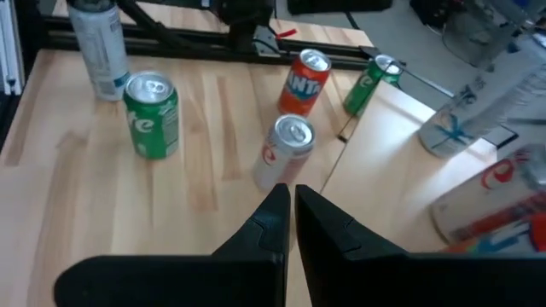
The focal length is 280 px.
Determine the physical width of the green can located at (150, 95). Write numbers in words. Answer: fifty-eight millimetres
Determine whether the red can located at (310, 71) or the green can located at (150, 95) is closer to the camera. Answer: the green can
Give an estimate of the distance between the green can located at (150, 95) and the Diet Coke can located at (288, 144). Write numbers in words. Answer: one hundred seventy-four millimetres
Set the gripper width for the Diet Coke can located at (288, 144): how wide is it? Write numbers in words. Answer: fifty-seven millimetres
